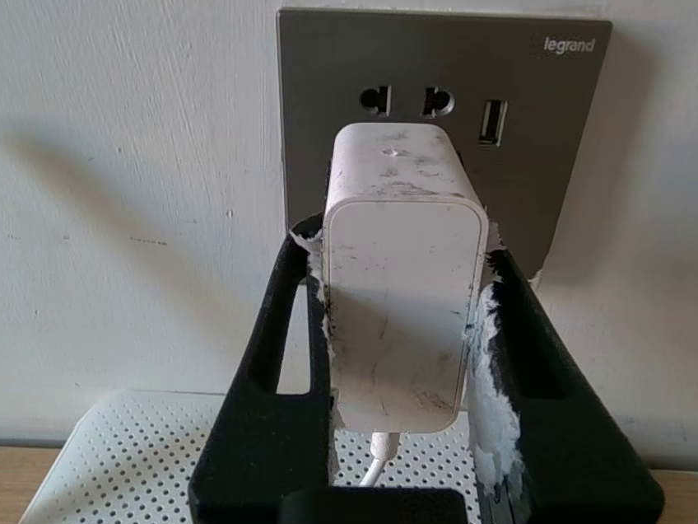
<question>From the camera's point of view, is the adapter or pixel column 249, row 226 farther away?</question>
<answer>Pixel column 249, row 226.</answer>
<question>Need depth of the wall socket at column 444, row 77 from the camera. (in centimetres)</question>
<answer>15.1cm.</answer>
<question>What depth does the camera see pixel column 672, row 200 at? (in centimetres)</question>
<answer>18.9cm.</answer>
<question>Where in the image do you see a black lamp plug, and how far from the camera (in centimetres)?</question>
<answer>Not found.</answer>
